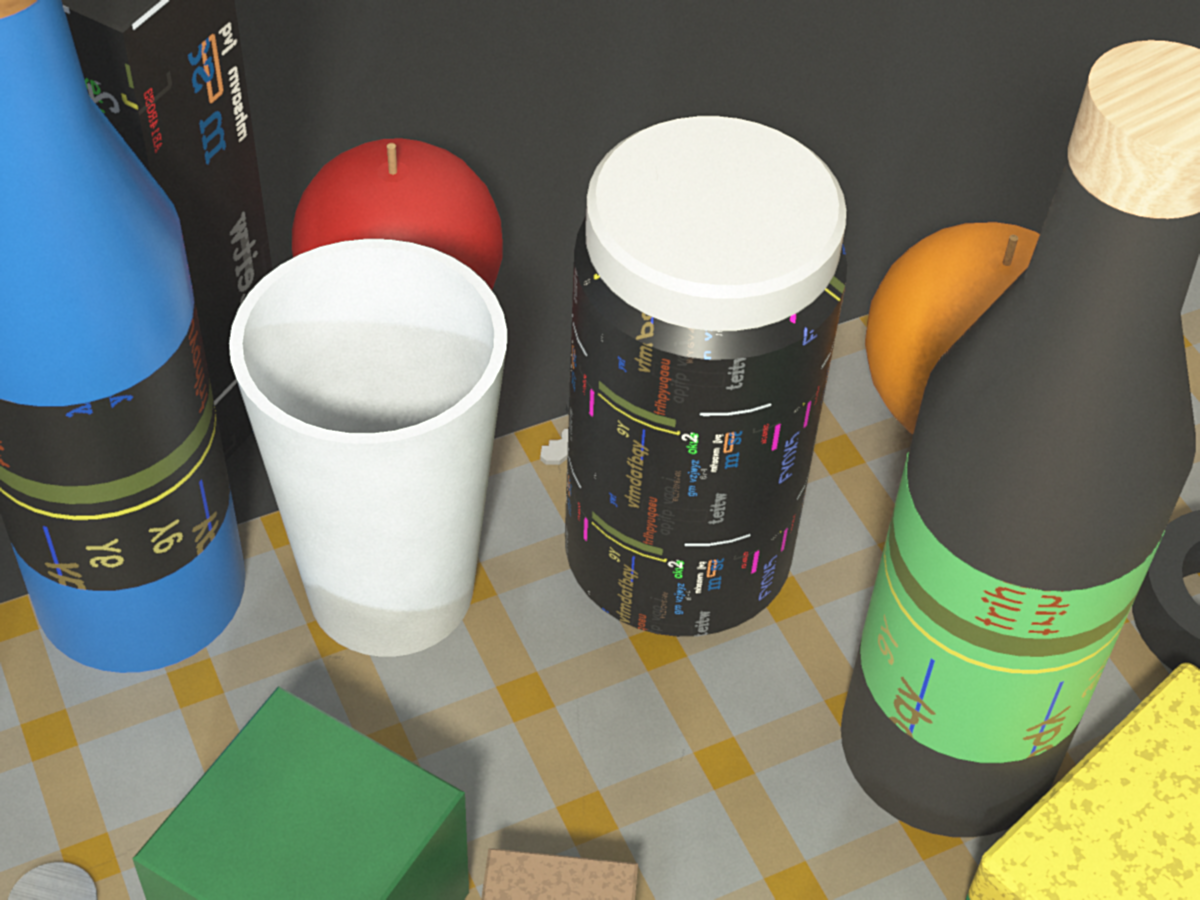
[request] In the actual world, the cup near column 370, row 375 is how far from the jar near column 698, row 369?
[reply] 11.1 centimeters
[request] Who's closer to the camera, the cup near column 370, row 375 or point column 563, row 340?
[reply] The cup near column 370, row 375
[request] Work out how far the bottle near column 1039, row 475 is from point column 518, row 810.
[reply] 18.4 centimeters
